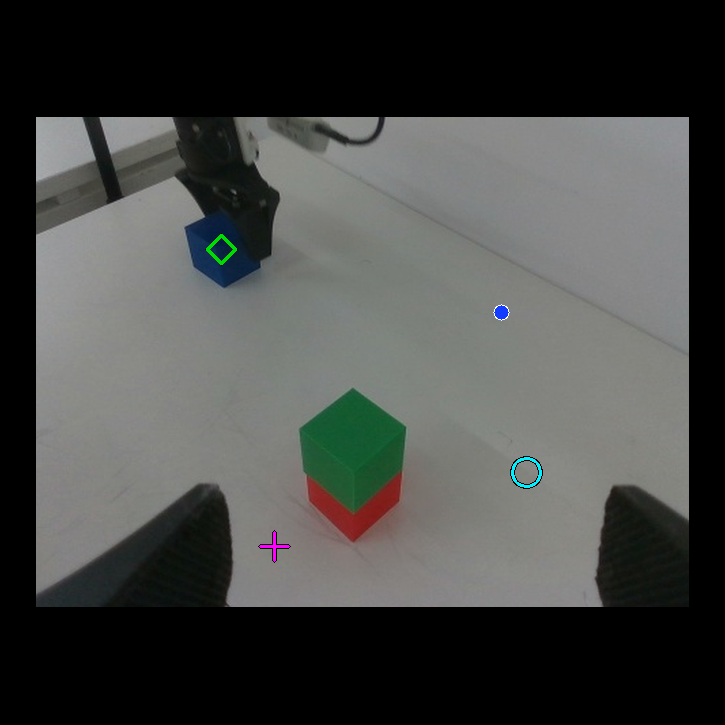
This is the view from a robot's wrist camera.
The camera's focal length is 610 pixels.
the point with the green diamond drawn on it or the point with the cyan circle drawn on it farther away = point with the green diamond drawn on it
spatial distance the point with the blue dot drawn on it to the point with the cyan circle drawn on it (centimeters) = 19
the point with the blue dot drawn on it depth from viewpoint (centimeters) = 64
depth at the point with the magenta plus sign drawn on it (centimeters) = 46
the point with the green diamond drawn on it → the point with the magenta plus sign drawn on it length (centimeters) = 30
